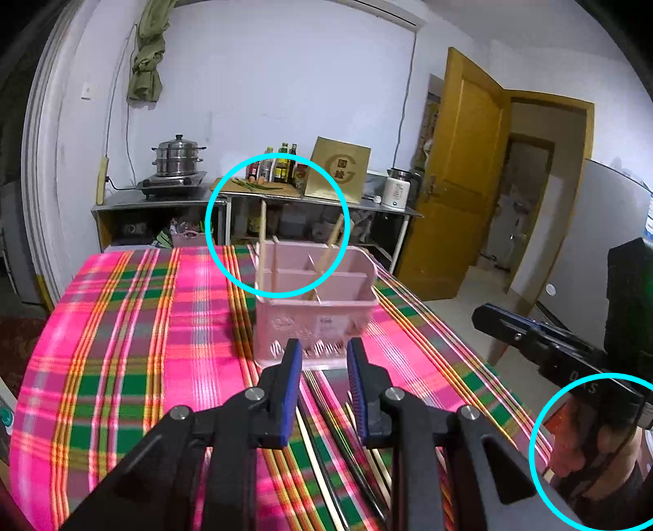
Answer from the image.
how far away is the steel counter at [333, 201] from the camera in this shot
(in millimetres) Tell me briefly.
Somewhere near 1217 mm.
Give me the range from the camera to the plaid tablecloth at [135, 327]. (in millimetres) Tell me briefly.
Somewhere near 305 mm.
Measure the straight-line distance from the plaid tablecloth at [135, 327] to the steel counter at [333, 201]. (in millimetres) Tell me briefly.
About 1081 mm, straight-line.
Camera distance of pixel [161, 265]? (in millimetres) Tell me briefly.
I'd estimate 465 mm.
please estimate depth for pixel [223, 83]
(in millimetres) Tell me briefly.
Around 1069 mm.
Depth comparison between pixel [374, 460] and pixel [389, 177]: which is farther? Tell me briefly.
I think pixel [389, 177].
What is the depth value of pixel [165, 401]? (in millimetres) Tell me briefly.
It's about 225 mm away.
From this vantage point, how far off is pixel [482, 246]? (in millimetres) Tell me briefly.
About 3101 mm.
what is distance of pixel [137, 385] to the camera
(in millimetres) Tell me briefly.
Somewhere near 227 mm.
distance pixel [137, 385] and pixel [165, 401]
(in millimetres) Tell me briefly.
I'd say 48 mm.
